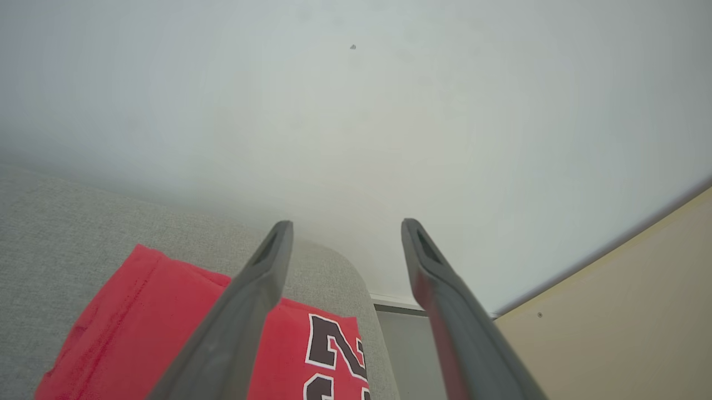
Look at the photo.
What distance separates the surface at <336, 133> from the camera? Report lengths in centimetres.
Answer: About 36.6 cm from the camera.
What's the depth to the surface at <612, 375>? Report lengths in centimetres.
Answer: It's 62.2 cm away.
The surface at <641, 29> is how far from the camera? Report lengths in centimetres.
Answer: Estimated at 33.7 cm.
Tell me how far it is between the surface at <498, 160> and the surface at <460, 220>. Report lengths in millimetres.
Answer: roughly 130 mm
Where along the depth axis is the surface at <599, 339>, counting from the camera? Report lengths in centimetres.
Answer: The camera is 66.2 cm from the surface at <599, 339>.
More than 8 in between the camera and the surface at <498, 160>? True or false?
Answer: True
